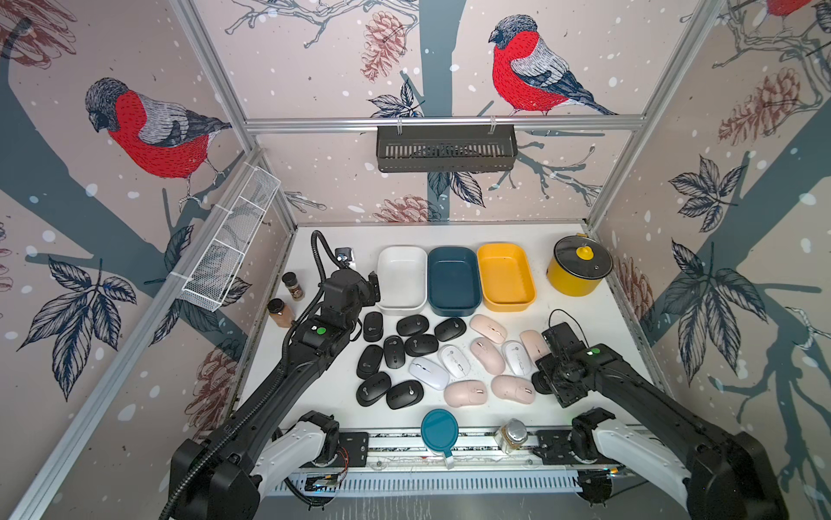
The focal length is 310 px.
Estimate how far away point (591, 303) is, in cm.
101.1
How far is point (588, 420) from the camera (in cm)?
66.0
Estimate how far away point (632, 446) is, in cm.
55.9
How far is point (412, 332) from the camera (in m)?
0.927
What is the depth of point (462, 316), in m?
0.970
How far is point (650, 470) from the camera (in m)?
0.524
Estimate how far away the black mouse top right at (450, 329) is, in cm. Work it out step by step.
Edges: (433, 334), (466, 324)
Physical size ≈ 10.1 cm
Size in pixels = √((466 − 433)² + (334 − 324)²) = 34 px
Distance = focal length × physical size ÷ size in pixels = 310 × 10.1 ÷ 34 = 92.1 cm
